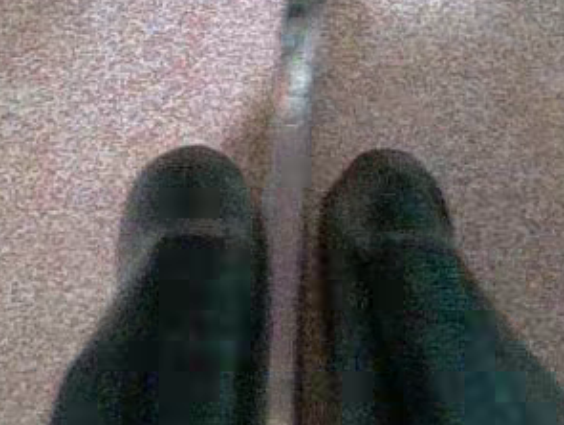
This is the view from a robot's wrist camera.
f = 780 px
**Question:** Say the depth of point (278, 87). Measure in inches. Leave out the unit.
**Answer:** 4.5

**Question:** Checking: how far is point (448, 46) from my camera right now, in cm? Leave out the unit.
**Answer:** 11.7

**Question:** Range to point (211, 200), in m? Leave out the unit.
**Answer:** 0.091

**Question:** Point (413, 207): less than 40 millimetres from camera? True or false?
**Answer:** False.

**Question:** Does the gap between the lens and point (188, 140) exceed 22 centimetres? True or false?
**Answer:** False.

